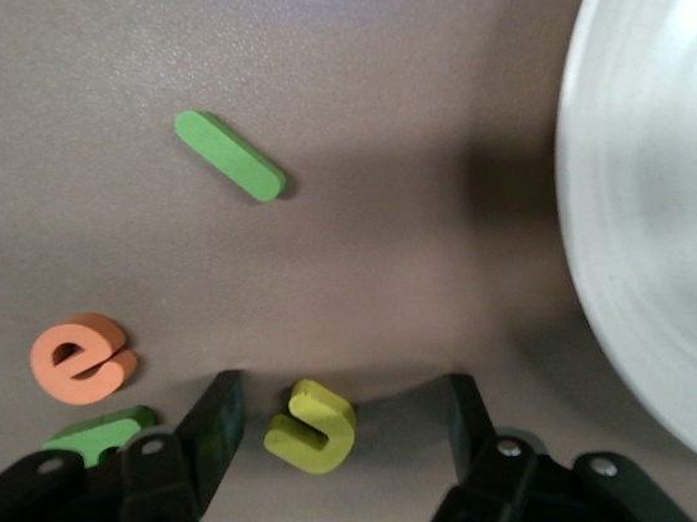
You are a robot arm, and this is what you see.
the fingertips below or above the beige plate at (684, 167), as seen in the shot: below
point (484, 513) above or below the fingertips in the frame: below
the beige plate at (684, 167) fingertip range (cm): 12
